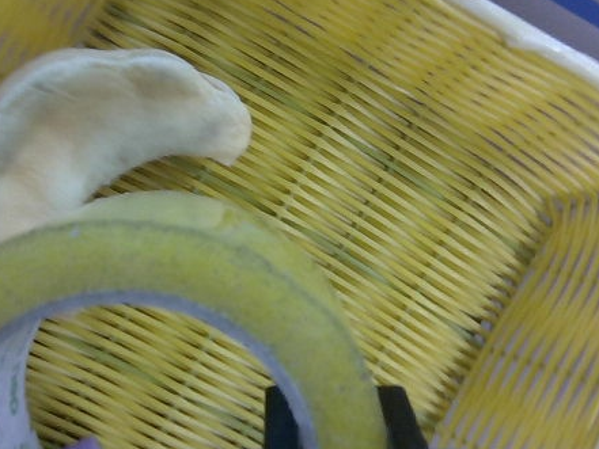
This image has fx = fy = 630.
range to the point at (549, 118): 10.0 inches
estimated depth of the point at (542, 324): 11.1 inches
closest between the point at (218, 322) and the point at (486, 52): the point at (218, 322)
